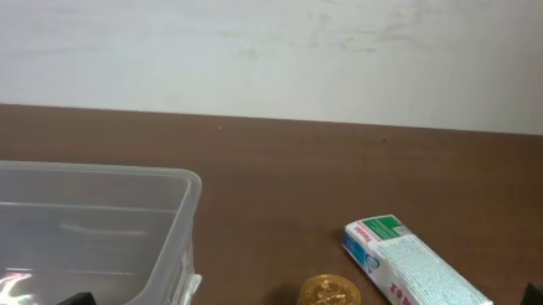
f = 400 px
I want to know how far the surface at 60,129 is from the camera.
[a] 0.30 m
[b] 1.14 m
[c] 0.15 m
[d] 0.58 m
d
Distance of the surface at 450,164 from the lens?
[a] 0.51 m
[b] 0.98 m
a
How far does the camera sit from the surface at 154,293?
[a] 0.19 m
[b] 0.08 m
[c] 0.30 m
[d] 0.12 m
a
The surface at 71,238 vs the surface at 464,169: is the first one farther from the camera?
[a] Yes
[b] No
b
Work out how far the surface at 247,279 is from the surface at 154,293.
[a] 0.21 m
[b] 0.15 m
b
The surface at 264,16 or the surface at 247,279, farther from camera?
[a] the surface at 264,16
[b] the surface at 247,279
a
